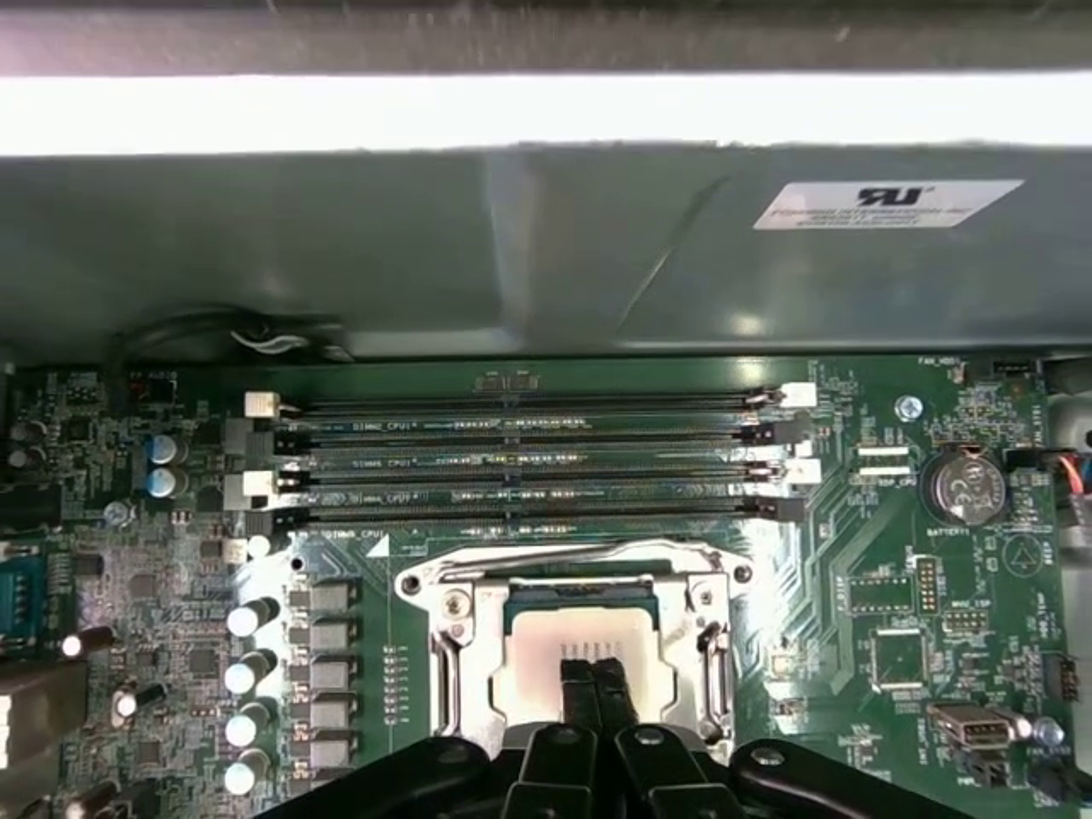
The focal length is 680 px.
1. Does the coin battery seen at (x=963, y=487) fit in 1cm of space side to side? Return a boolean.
false
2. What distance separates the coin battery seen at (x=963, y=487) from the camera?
19.2cm
